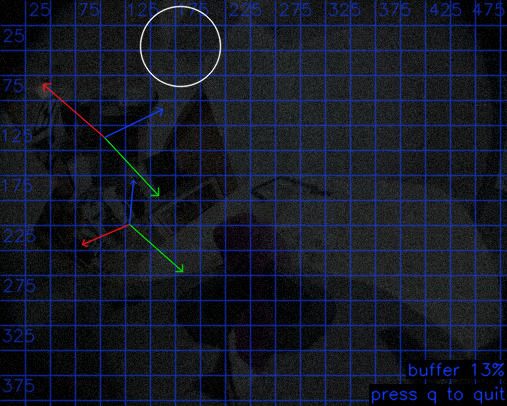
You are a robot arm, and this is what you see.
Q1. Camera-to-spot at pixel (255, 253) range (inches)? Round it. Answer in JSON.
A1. {"value_in": 4}

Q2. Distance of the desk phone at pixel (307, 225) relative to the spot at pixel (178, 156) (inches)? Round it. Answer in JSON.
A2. {"value_in": 91}

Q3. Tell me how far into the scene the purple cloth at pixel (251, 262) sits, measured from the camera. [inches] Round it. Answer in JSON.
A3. {"value_in": 4}

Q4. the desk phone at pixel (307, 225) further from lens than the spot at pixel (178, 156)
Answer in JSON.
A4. {"value": false}

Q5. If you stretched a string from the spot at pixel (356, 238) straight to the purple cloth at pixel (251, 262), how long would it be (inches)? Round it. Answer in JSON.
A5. {"value_in": 8}

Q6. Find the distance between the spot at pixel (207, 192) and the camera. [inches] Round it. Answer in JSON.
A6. {"value_in": 68}

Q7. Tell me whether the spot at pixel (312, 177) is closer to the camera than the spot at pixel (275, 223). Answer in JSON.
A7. {"value": false}

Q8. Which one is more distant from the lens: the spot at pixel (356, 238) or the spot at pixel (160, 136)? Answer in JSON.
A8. {"value": "spot at pixel (160, 136)"}

